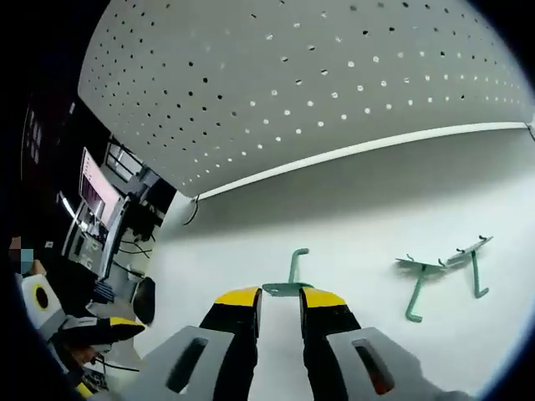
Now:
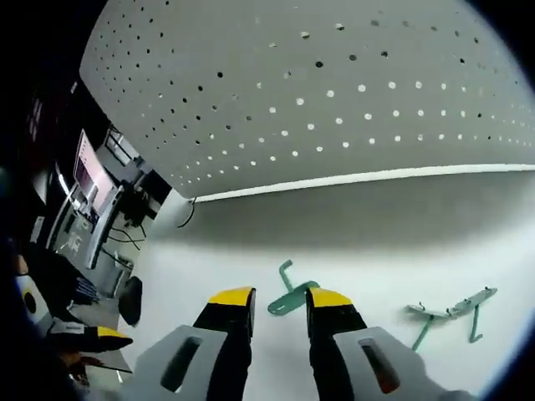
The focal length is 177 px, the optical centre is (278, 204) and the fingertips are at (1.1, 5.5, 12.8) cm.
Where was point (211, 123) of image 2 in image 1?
[203, 122]
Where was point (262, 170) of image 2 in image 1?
[255, 158]
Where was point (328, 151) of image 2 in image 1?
[327, 126]
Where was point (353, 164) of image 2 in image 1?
[352, 135]
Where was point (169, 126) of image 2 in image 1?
[166, 131]
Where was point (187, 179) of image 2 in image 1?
[188, 177]
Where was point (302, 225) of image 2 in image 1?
[299, 200]
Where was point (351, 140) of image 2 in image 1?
[347, 113]
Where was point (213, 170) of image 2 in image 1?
[210, 166]
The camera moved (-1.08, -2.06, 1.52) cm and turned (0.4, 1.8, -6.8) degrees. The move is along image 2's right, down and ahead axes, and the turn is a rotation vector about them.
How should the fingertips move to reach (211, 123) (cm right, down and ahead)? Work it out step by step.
In image 1: (203, 122)
Lens distortion: too large to triangulate
Depth by eye ~ 15.9 cm
Right of the camera ~ -6.8 cm
Down from the camera ~ -8.4 cm
From the fingertips = (right, down, depth) - fingertips = (-6.8, -8.4, 15.9) - (1.1, 5.5, 12.8) = (-7.9, -13.9, 3.1) cm
Between the fingers? no
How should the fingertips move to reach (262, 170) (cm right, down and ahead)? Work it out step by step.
In image 1: (255, 158)
Lens distortion: small
With the camera's turn undone = (255, 158) rotated by (-0.4, -1.8, 6.8) degrees = (255, 156)
Shift in y = 156 - 170 = -14 px
Pixels from centre = 156 - 204 = -48 px
Depth = (focal length * move down - pixels from centre * move ahead) / shift = (177 * (-2.06) - (-48) * 1.52) / (-14) = (-364.62 - (-72.96)) / (-14) = -291.66 / (-14) = 20.8 cm
Right of the camera ~ -1.8 cm
Down from the camera ~ -4.2 cm
From the fingertips = (right, down, depth) - fingertips = (-1.8, -4.2, 20.8) - (1.1, 5.5, 12.8) = (-2.9, -9.7, 8.0) cm
Between the fingers? no
